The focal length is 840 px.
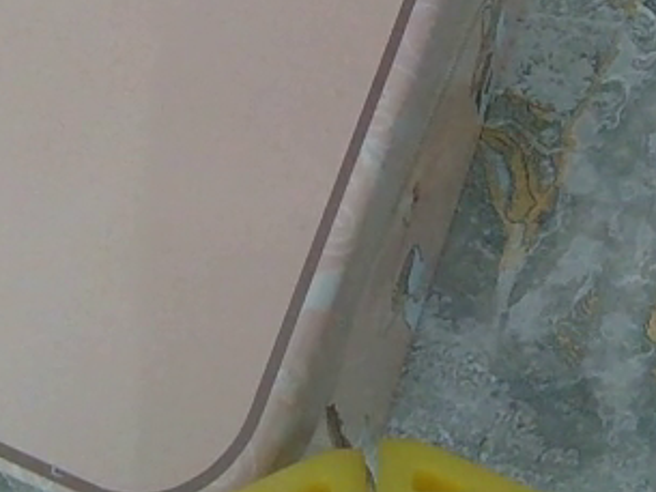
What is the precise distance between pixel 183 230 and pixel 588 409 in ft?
0.34

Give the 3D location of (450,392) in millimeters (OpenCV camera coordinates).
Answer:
(25, 30, 174)

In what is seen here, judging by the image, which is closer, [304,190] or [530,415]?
[304,190]

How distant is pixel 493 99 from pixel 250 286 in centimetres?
10.5

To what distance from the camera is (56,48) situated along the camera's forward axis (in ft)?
0.36

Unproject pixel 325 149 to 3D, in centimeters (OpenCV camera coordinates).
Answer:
(0.0, -1.1, 9.7)

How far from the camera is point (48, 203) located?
104 millimetres

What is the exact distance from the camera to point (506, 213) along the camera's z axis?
179mm

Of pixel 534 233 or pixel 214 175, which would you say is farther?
pixel 534 233

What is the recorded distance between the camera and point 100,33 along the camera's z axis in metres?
0.11

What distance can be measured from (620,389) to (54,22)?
0.12 meters

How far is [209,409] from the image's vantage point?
0.09 meters

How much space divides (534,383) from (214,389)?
3.70 inches

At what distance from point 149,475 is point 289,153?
1.52 inches

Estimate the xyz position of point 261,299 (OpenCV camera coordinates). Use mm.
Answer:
(-7, 6, 95)

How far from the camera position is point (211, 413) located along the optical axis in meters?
0.09

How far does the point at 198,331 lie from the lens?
9.6cm

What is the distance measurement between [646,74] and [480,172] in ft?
0.14

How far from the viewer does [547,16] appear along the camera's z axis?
0.19 metres

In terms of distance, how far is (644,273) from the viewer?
17.0 cm
